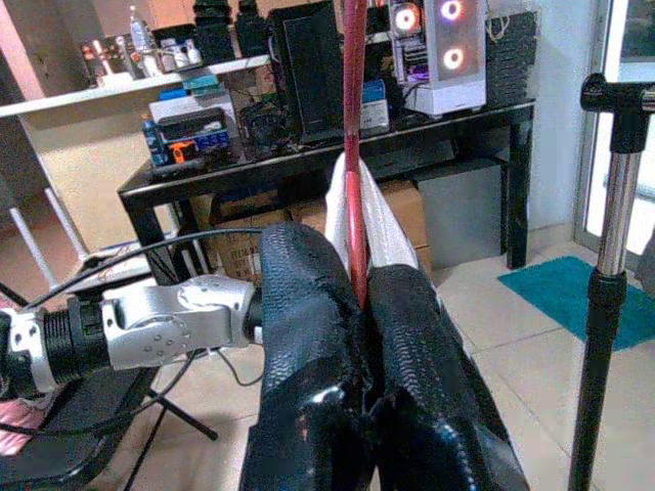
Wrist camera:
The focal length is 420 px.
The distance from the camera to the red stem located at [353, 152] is 89 millimetres.
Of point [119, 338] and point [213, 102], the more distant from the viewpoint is point [213, 102].
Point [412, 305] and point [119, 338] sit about 306 millimetres from each other.
